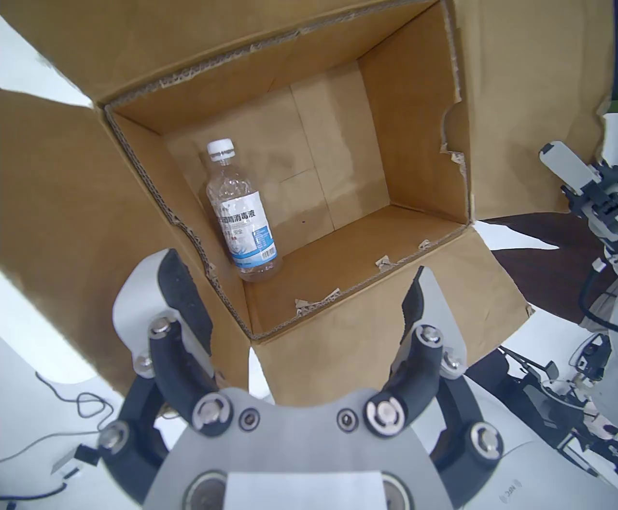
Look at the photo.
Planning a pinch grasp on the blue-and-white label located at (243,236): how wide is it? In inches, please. Approximately 2.2 in
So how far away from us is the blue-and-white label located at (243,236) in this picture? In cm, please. Approximately 29.0 cm
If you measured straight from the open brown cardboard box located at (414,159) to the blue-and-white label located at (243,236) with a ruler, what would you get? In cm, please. Approximately 25.5 cm
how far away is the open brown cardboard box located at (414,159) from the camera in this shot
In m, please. Approximately 0.311 m
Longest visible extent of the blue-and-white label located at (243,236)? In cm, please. Approximately 9.0 cm
